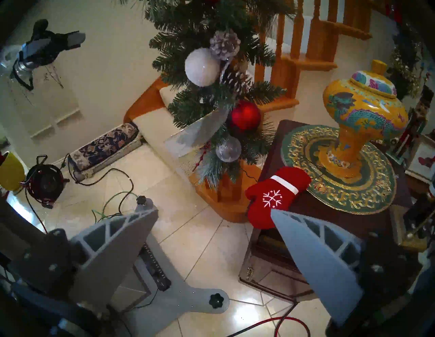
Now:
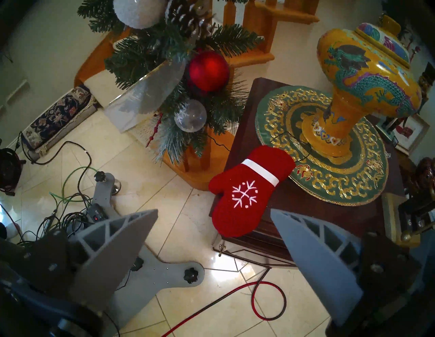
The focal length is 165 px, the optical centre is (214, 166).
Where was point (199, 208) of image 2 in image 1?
[227, 239]
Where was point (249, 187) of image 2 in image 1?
[275, 194]
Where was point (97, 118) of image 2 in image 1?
[142, 151]
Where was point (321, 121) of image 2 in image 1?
[333, 150]
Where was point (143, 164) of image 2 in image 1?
[179, 193]
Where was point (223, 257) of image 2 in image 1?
[249, 288]
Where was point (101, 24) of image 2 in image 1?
[168, 77]
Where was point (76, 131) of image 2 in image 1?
[122, 161]
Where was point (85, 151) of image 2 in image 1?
[128, 178]
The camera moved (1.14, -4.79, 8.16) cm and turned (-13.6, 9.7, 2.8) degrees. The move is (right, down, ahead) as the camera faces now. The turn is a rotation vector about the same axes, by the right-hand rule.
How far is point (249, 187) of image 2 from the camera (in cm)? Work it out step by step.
Same point in image 1: (275, 194)
Lens distortion: small
Without the rotation = (275, 194) rotated by (13.6, -9.7, -2.8) degrees = (245, 152)
Disparity in y = 152 - 187 = -35 px
Pixels from centre = 152 - 166 = -14 px
Depth = (focal length · move down - pixels from centre · move ahead) / disparity = (165 · (-4.79) - (-14) · 8.16) / (-35) = (-790.35 - (-114.24)) / (-35) = -676.11 / (-35) = 19.3 cm
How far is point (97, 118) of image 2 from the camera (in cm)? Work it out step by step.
Same point in image 1: (142, 151)
Lens distortion: too large to triangulate
Depth by eye ≈ 121.6 cm
